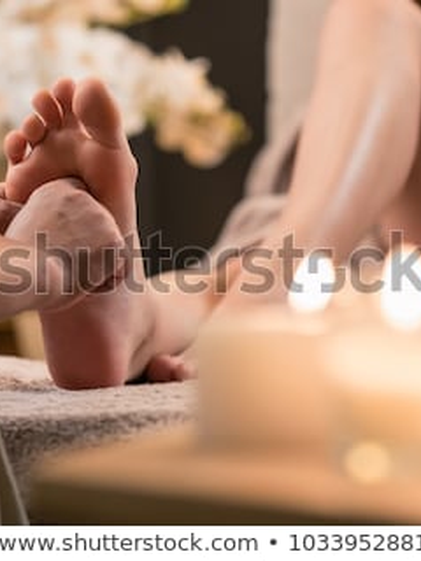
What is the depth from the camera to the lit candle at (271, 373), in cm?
119.9
